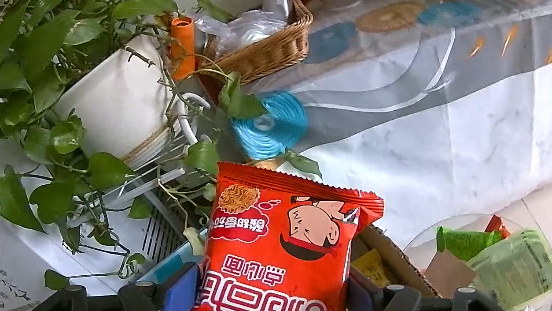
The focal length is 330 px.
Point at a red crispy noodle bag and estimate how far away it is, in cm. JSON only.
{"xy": [280, 270], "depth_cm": 12.3}
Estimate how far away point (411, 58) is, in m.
0.379
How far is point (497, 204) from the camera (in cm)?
55.5
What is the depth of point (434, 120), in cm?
43.9
